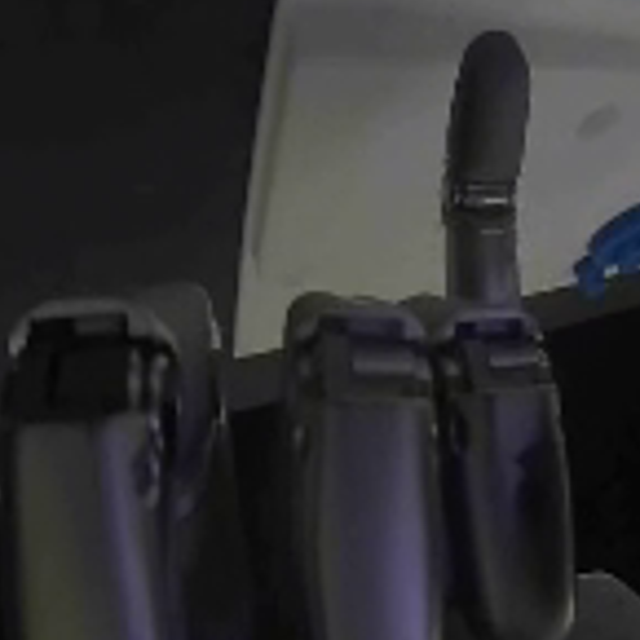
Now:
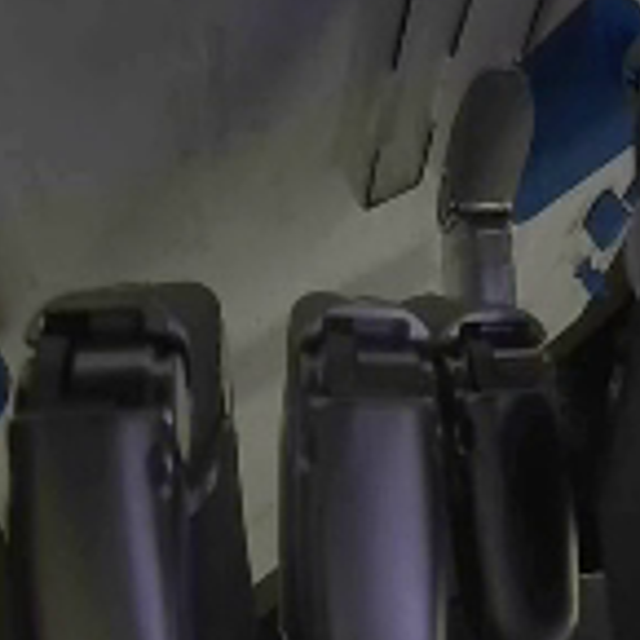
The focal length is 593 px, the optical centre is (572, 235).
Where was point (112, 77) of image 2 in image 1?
out of view
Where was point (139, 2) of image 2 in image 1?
out of view
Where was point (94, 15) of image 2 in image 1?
out of view
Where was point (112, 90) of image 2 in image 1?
out of view
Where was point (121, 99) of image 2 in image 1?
out of view
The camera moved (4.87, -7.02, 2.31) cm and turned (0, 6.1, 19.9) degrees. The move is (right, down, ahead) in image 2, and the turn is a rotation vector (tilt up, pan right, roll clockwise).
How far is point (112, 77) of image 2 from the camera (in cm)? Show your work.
In image 1: out of view, so can't triangulate
Estimated depth ≈ 8.1 cm
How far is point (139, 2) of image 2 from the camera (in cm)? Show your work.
In image 1: out of view, so can't triangulate
Estimated depth ≈ 7.8 cm
